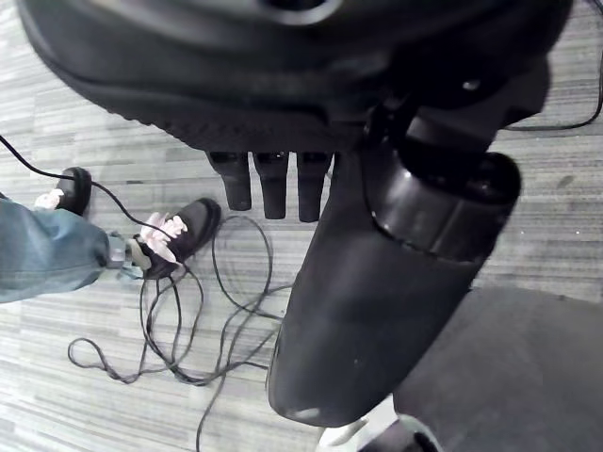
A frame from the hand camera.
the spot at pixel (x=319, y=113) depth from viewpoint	5.7 cm.
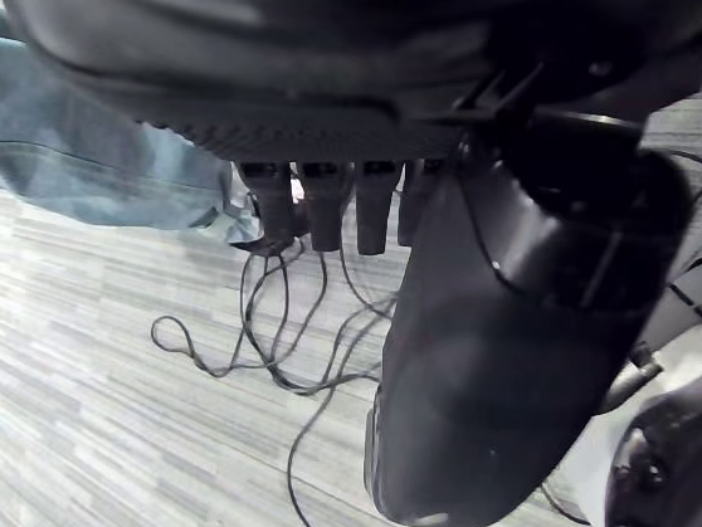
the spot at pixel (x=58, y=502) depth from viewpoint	108.1 cm.
